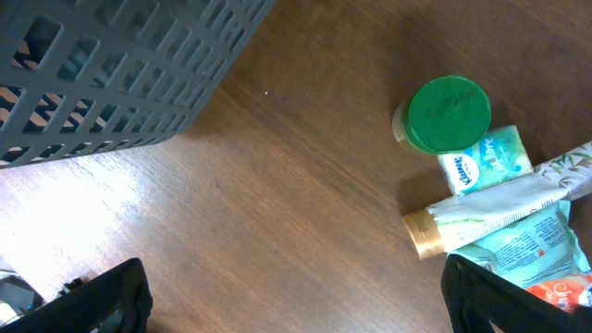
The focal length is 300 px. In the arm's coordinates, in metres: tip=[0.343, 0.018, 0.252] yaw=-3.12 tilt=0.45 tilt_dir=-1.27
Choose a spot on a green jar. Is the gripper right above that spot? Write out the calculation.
Green jar: at (442, 119)
Spot straight below the gripper: (326, 191)
Gap right in the image: about 0.100 m
Gap up in the image: about 0.072 m
Image right, in the arm's axes = (cos(yaw), sin(yaw)) = (cos(-3.12), sin(-3.12)) = (-1.000, -0.022)
Image up, in the arm's axes = (-sin(yaw), cos(yaw)) = (0.022, -1.000)
Move = gap right * image right + gap up * image up = 0.100 * (-1.000, -0.022) + 0.072 * (0.022, -1.000) = (-0.098, -0.074) m
New position = tip + move = (0.343, 0.018) + (-0.098, -0.074) = (0.245, -0.056) m
Length of the move = sqrt((-0.098)^2 + (-0.074)^2) = 0.123 m
Lined up (within 0.02 m)? 0.123 >= 0.02, so no
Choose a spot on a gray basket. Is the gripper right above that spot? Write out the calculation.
Gray basket: at (116, 64)
Spot straight below the gripper: (326, 191)
Gap right in the image: about -0.125 m
Gap up in the image: about 0.095 m
Image right, in the arm's axes = (cos(yaw), sin(yaw)) = (cos(-3.12), sin(-3.12)) = (-1.000, -0.022)
Image up, in the arm's axes = (-sin(yaw), cos(yaw)) = (0.022, -1.000)
Move = gap right * image right + gap up * image up = -0.125 * (-1.000, -0.022) + 0.095 * (0.022, -1.000) = (0.127, -0.092) m
New position = tip + move = (0.343, 0.018) + (0.127, -0.092) = (0.470, -0.074) m
Length of the move = sqrt(0.127^2 + (-0.092)^2) = 0.157 m
Lined up (within 0.02 m)? 0.157 >= 0.02, so no
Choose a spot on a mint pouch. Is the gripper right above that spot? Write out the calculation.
Mint pouch: at (492, 162)
Spot straight below the gripper: (326, 191)
Gap right in the image: about 0.166 m
Gap up in the image: about 0.036 m
Image right, in the arm's axes = (cos(yaw), sin(yaw)) = (cos(-3.12), sin(-3.12)) = (-1.000, -0.022)
Image up, in the arm's axes = (-sin(yaw), cos(yaw)) = (0.022, -1.000)
Move = gap right * image right + gap up * image up = 0.166 * (-1.000, -0.022) + 0.036 * (0.022, -1.000) = (-0.165, -0.040) m
New position = tip + move = (0.343, 0.018) + (-0.165, -0.040) = (0.178, -0.022) m
Length of the move = sqrt((-0.165)^2 + (-0.040)^2) = 0.170 m
Lined up (within 0.02 m)? 0.170 >= 0.02, so no
